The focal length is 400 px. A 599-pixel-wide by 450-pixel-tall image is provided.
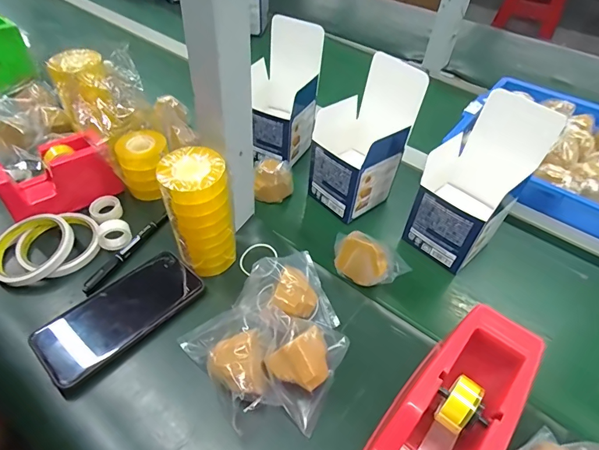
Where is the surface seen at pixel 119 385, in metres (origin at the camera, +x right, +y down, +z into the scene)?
(-0.166, 0.148, 0.359)

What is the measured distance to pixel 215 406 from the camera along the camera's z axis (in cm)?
35.6

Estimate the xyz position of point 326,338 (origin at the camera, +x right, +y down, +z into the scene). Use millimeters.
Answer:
(26, 113, 399)

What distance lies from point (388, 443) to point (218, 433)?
0.473 ft

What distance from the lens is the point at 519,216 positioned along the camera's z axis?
515 mm

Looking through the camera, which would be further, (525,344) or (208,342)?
(208,342)

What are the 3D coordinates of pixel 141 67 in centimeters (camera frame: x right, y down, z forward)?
(-54.3, -53.6, 133.7)

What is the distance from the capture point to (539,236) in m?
0.516

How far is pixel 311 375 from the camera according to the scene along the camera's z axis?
352 millimetres

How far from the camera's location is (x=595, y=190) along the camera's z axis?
0.537 m

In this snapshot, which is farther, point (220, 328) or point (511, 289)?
point (511, 289)

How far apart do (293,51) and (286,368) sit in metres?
0.403

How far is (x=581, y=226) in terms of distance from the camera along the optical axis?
52.2 cm

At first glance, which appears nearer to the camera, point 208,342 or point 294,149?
point 208,342

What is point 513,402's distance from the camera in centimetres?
29.9

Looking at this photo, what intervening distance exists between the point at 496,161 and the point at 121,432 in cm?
46.6

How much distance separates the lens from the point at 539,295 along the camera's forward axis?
53.3 centimetres

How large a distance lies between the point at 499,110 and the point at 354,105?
0.546 feet

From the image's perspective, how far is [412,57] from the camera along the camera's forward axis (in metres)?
0.801

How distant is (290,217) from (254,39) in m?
0.482

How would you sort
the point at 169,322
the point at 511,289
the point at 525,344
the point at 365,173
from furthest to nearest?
the point at 511,289
the point at 365,173
the point at 169,322
the point at 525,344

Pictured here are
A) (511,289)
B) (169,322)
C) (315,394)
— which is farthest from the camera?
(511,289)

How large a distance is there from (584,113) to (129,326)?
0.712m
